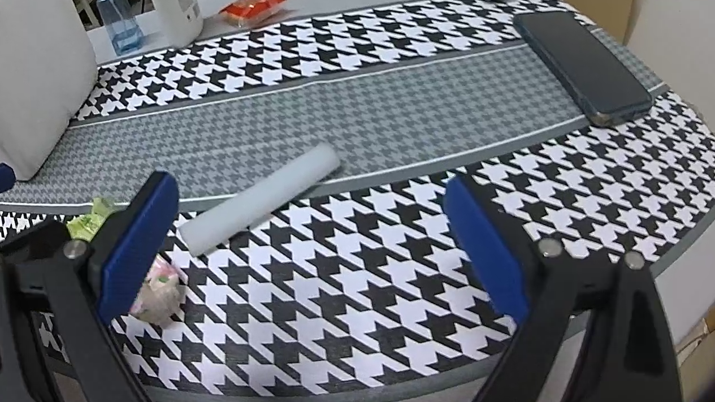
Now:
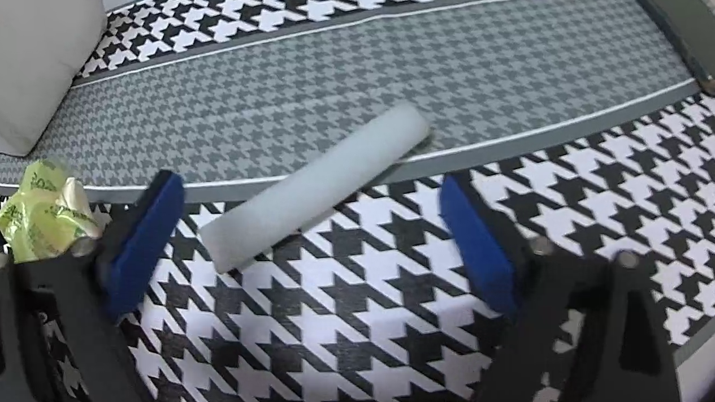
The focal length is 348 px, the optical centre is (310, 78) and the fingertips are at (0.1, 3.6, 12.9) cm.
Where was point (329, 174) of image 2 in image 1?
[267, 192]
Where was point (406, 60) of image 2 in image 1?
[331, 114]
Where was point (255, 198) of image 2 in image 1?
[216, 207]
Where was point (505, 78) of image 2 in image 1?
[404, 126]
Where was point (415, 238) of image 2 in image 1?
[327, 232]
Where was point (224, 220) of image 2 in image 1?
[195, 222]
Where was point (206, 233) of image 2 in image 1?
[183, 232]
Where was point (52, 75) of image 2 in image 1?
[54, 115]
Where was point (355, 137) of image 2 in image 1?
[286, 167]
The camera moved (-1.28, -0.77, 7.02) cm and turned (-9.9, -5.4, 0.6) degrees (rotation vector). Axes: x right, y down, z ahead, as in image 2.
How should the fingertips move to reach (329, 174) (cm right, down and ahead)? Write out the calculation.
Match in image 1: (267, 192)
Lens distortion: small
Corrected for the turn = (267, 192) rotated by (9.9, 5.4, -0.6) degrees = (302, 128)
Shift in y = 128 - 174 = -46 px
Pixels from centre = 128 - 78 = 50 px
Depth = (focal length * move down - pixels from centre * move ahead) / shift = (348 * (-0.77) - 50 * 7.02) / (-46) = (-267.96 - 351) / (-46) = -618.96 / (-46) = 13.5 cm
Right of the camera = (x - centre x) * depth / focal length = (329 - 310) * 13.5 / 348 = 0.7 cm
Down from the camera = (y - centre y) * depth / focal length = (174 - 78) * 13.5 / 348 = 3.7 cm
Offset = (right, down, depth) - fingertips = (0.7, 3.7, 13.5) - (0.1, 3.6, 12.9) = (0.6, 0.1, 0.6) cm
Between the fingers? maybe
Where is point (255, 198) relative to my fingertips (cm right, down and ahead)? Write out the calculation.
Match in image 1: (216, 207)
Lens distortion: too large to triangulate
Depth by eye: about 13.8 cm
Right of the camera: about -2.3 cm
Down from the camera: about 5.0 cm
Offset = (right, down, depth) - fingertips = (-2.3, 5.0, 13.8) - (0.1, 3.6, 12.9) = (-2.4, 1.4, 0.9) cm
Between the fingers? maybe
